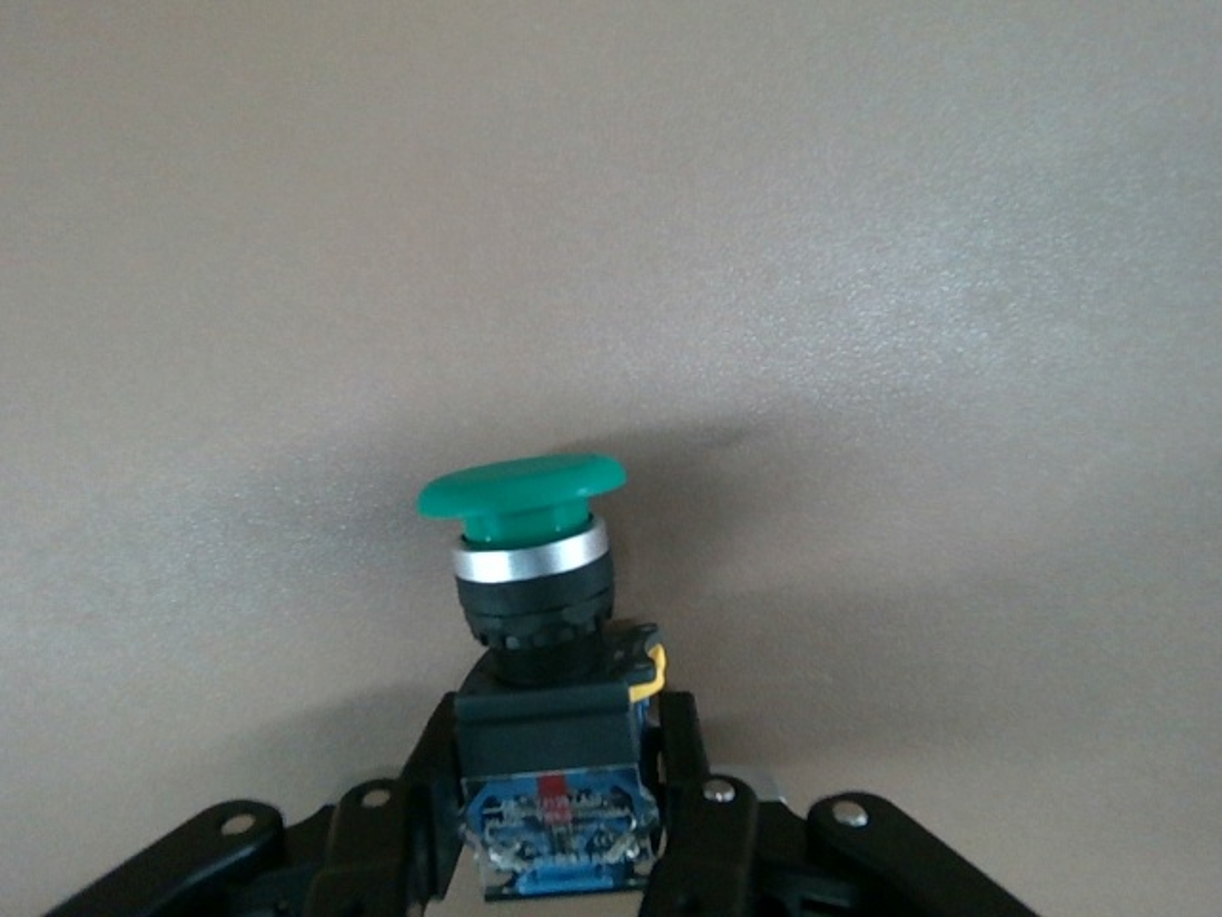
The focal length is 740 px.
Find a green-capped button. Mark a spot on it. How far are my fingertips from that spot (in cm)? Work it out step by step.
Where the fingertips would meet: pixel (566, 730), depth ≈ 16.4 cm
Green-capped button: pixel (524, 501), depth ≈ 13.3 cm
Ahead = object depth − fingertip depth = 13.3 − 16.4 = -3.1 cm
Right of the fingertips ≈ -0.6 cm
Down from the fingertips ≈ -5.3 cm
Total distance = √(ahead² + right² + down²) = √((-3.1)² + (-0.6)² + (-5.3)²) = 6.2 cm
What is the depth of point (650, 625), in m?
0.15
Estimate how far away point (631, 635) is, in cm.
15.2
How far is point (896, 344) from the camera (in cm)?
15.0
